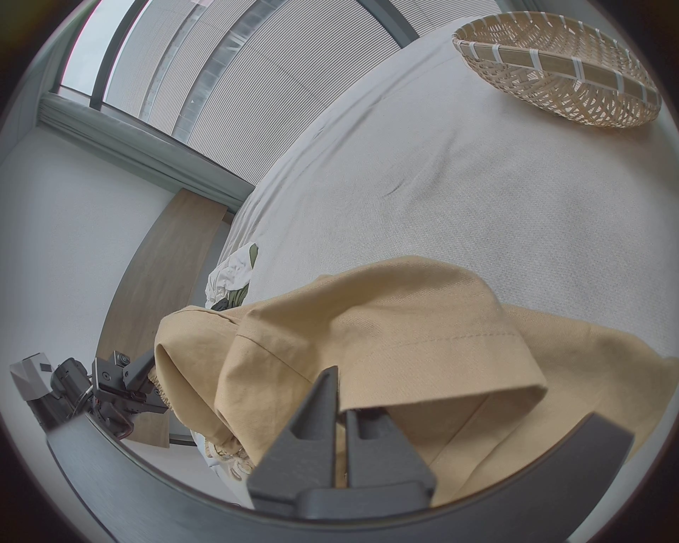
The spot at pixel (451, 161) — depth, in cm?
14.6 centimeters

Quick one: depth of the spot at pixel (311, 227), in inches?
11.8 inches

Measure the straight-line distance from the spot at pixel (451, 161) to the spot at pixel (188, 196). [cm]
151.6 centimeters

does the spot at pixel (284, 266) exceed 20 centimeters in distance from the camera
yep

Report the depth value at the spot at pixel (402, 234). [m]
0.165 meters

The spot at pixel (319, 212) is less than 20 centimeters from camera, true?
nope

